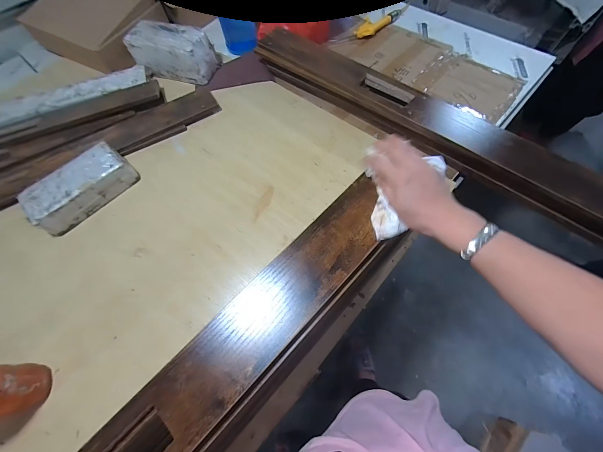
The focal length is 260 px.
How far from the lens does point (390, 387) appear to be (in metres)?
1.106

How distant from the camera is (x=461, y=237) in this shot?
29.6cm

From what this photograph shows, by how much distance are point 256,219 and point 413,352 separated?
1.030 meters

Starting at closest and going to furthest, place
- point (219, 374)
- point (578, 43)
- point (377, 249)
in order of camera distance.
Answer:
point (219, 374), point (377, 249), point (578, 43)

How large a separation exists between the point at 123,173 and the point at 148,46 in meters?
0.377

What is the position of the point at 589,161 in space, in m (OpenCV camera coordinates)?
(1.592, -0.359, 1.464)

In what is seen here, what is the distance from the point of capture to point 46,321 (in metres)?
0.449

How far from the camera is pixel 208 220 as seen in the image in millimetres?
553

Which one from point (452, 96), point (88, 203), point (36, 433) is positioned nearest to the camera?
point (36, 433)

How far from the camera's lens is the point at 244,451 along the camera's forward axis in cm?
39.7

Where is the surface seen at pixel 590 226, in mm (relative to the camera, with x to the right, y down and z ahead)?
(513, 1, 469)

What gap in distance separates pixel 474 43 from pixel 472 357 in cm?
117.6

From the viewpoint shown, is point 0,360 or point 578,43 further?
point 578,43

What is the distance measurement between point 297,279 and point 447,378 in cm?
115.8

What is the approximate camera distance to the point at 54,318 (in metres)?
0.451

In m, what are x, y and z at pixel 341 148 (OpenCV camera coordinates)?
(0.093, -0.180, 0.618)

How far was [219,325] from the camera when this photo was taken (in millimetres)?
319

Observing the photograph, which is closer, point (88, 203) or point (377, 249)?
point (377, 249)

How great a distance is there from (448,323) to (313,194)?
1027mm

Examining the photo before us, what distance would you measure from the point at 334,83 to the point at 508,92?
1.419ft

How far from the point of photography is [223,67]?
0.790 m

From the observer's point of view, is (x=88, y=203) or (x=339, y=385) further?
(x=339, y=385)

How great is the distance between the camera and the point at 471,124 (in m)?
0.529
